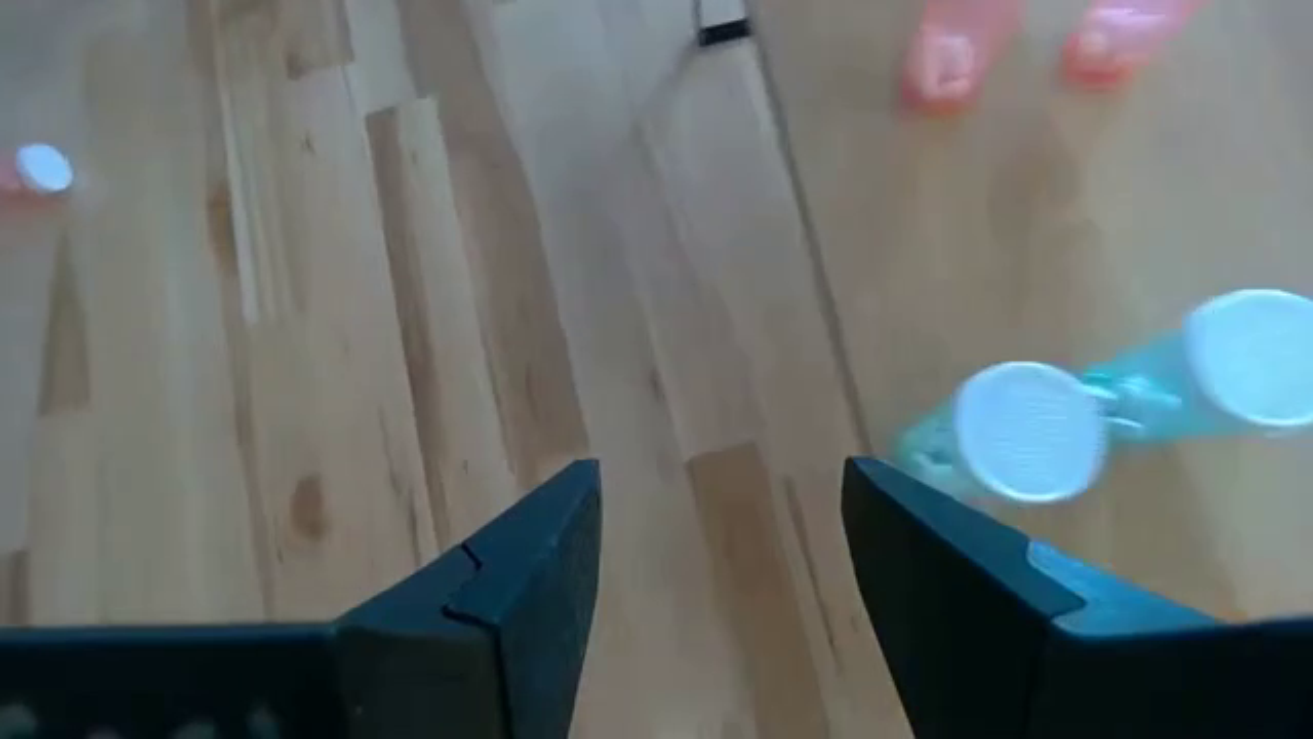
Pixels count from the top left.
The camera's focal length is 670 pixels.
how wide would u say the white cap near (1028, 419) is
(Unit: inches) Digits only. 1.0
